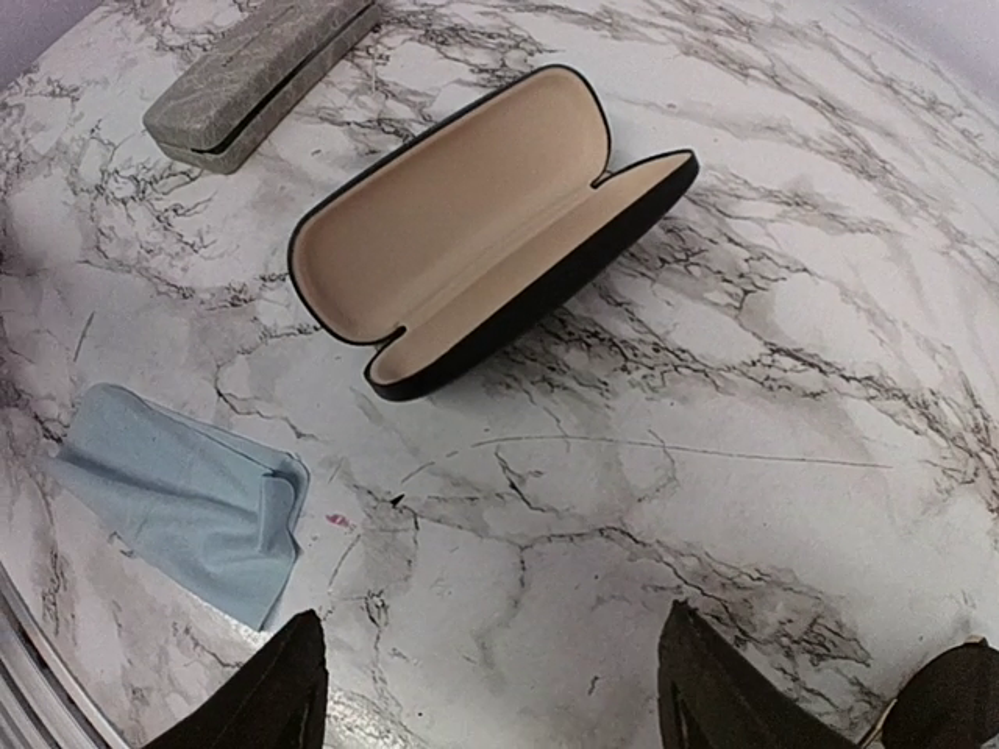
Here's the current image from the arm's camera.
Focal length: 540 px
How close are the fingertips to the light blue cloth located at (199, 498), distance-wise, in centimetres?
15.6 centimetres
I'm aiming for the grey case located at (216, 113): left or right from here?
left
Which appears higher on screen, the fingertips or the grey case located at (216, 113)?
the grey case located at (216, 113)
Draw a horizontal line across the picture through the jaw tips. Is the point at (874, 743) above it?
no
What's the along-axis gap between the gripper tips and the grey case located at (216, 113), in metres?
0.203 metres
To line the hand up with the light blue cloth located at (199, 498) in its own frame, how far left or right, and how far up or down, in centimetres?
left: 11.8 centimetres; down: 4.5 centimetres
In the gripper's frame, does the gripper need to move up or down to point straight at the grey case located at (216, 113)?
up
